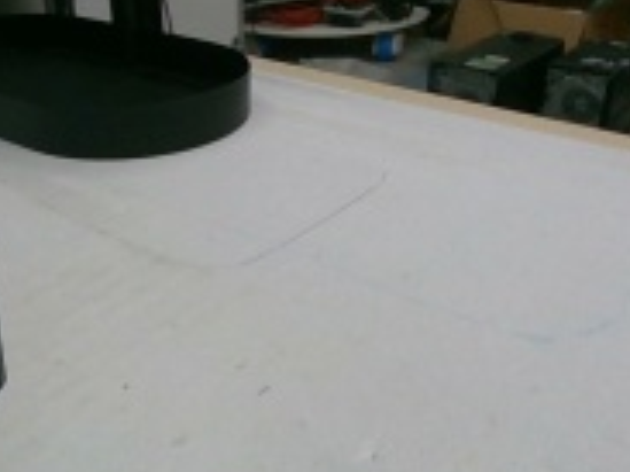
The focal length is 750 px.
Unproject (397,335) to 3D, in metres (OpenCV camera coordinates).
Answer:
(0.029, 0.035, 0.268)

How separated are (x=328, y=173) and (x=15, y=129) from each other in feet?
0.60

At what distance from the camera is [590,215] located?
0.35 m

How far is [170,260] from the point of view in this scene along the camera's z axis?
31.2cm

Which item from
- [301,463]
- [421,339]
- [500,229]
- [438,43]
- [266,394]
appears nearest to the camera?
[301,463]

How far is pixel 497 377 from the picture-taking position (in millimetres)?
250

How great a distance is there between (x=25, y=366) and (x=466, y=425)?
144mm

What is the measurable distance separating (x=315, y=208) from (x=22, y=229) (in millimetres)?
136

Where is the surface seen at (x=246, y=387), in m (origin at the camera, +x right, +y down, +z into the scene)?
(-0.023, 0.049, 0.242)

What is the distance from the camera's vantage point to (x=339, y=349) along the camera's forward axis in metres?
0.26

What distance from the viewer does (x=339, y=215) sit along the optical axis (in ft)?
1.15

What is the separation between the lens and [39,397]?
0.773ft

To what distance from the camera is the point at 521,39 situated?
1835mm

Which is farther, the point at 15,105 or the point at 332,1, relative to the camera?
the point at 332,1

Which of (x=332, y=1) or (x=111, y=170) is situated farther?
(x=332, y=1)

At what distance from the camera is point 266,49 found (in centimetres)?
288.8

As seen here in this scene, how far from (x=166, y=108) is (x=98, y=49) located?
0.22 metres

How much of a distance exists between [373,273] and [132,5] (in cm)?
33.5

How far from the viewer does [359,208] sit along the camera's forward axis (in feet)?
1.17

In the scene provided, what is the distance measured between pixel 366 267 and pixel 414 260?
0.02 meters

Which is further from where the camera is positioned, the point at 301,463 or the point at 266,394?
the point at 266,394

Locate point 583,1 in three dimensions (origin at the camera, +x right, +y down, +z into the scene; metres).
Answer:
(0.922, -0.810, 2.608)

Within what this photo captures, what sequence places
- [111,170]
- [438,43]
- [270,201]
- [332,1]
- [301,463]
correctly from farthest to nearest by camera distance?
[438,43], [332,1], [111,170], [270,201], [301,463]
